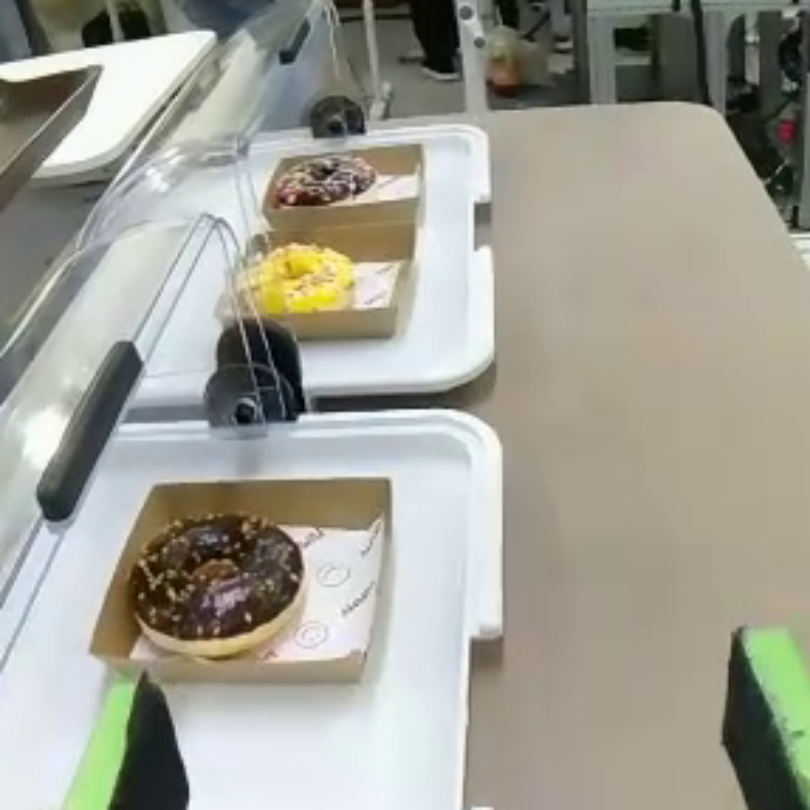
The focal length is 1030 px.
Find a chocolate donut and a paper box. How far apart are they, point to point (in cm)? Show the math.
Chocolate donut: at (218, 582), depth ~ 51.9 cm
Paper box: at (337, 517), depth ~ 57.3 cm
Gap across the image ~ 6.6 cm
Depth gap = 57.3 - 51.9 = 5.4 cm
Distance = sqrt(gap across the image**2 + depth gap**2) = sqrt(6.6**2 + 5.4**2) = 8.5 cm
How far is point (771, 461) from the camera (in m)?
0.582
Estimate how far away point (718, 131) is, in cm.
100.0
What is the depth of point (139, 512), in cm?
56.2
